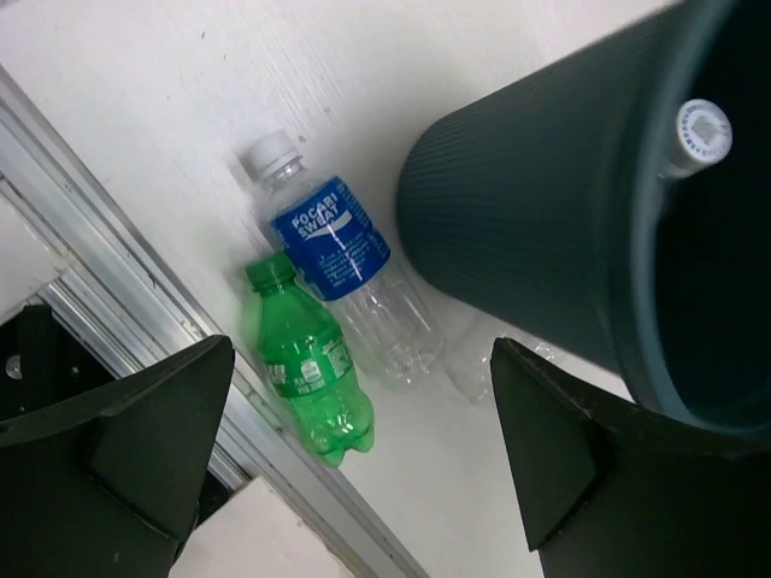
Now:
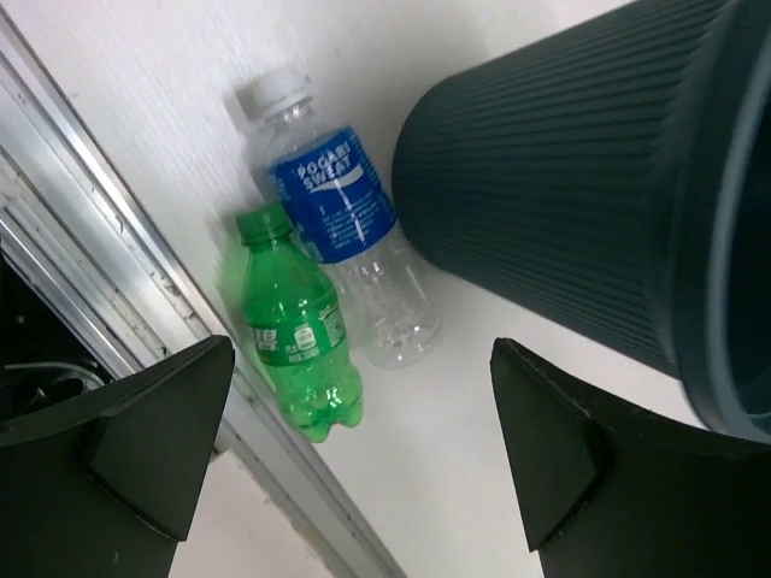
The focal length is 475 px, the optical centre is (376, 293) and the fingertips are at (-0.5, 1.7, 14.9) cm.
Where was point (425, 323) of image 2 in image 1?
[429, 347]
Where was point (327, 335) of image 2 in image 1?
[331, 367]
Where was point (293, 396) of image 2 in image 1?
[309, 425]
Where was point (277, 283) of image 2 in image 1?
[288, 322]
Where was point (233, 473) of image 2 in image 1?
[266, 498]
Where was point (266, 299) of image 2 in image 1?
[277, 338]
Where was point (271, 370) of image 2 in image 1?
[286, 402]
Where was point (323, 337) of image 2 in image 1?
[328, 369]
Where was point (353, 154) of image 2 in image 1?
[340, 202]
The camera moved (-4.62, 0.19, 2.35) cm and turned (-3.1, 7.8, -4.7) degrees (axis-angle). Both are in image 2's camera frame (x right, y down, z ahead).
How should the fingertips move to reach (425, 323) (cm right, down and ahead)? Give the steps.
Same point in image 1: (429, 347)
Lens distortion: small
Corrected for the turn = (429, 347) rotated by (3.1, -7.8, 4.7) degrees = (361, 322)
Parallax in x = 361 − 425 = -64 px
Pixels from centre = 361 − 376 = -15 px
Depth = (focal length × move right − pixels from centre × move ahead) ÷ parallax = (475 × (-4.62) − (-15) × 2.35) ÷ (-64) = (-2194.5 − (-35.25)) ÷ (-64) = -2159.25 ÷ (-64) = 33.7 cm
Right of the camera = (x − centre x) × depth ÷ focal length = (425 − 376) × 33.7 ÷ 475 = 3.5 cm
Down from the camera = (y − centre y) × depth ÷ focal length = (323 − 293) × 33.7 ÷ 475 = 2.1 cm
Offset = (right, down, depth) − fingertips = (3.5, 2.1, 33.7) − (-0.5, 1.7, 14.9) = (4.0, 0.4, 18.8) cm
Between the fingers? no
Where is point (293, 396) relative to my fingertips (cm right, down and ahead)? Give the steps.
Same point in image 1: (309, 425)
Lens distortion: small
Corrected for the turn = (309, 425) rotated by (3.1, -7.8, 4.7) degrees = (233, 393)
Parallax in x = 233 − 293 = -60 px
Pixels from centre = 233 − 376 = -143 px
Depth = (focal length × move right − pixels from centre × move ahead) ÷ parallax = (475 × (-4.62) − (-143) × 2.35) ÷ (-60) = (-2194.5 − (-336.05)) ÷ (-60) = -1858.45 ÷ (-60) = 31.0 cm
Right of the camera = (x − centre x) × depth ÷ focal length = (293 − 376) × 31.0 ÷ 475 = -5.4 cm
Down from the camera = (y − centre y) × depth ÷ focal length = (396 − 293) × 31.0 ÷ 475 = 6.7 cm
Offset = (right, down, depth) − fingertips = (-5.4, 6.7, 31.0) − (-0.5, 1.7, 14.9) = (-4.9, 5.0, 16.1) cm
Between the fingers? no
